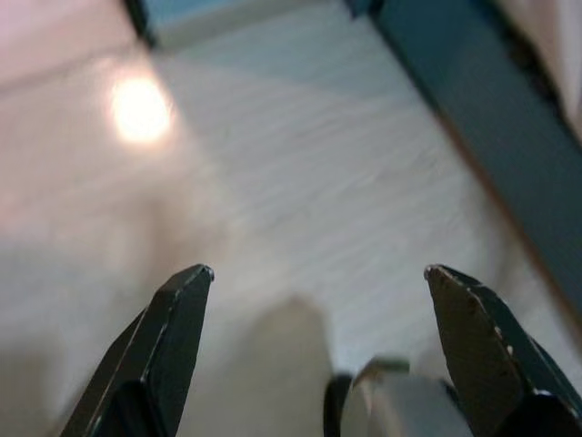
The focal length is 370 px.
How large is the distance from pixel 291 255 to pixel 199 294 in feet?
1.721

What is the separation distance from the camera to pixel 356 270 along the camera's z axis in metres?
0.627

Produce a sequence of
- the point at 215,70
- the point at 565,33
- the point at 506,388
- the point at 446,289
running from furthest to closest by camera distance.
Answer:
the point at 215,70 > the point at 565,33 > the point at 446,289 > the point at 506,388

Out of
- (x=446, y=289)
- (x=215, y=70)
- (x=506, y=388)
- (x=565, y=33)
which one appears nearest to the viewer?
(x=506, y=388)

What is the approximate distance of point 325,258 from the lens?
0.628m

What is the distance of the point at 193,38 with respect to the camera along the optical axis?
794mm

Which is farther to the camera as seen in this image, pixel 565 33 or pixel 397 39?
pixel 397 39

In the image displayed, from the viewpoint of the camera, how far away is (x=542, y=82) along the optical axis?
54.1cm

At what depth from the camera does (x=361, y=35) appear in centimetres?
84.0

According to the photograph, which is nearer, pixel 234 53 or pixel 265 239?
pixel 265 239

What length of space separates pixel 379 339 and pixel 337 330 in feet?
0.230

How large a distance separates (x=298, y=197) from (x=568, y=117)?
1.382 ft

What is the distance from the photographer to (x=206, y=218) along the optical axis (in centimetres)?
62.8

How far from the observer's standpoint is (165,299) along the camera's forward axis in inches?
3.22

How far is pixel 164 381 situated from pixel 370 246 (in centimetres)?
60.1

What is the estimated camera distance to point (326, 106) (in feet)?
2.558

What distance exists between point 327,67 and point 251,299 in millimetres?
531

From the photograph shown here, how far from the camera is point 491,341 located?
7.5cm

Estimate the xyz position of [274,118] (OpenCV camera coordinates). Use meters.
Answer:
(-0.040, -0.205, 0.756)

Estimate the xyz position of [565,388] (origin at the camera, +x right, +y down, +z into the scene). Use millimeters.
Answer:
(47, 29, 64)

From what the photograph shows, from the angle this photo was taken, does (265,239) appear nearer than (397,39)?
Yes

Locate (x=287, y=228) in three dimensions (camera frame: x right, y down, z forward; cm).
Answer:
(-1.0, 1.7, 63.9)

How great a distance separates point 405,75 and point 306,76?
0.732 ft
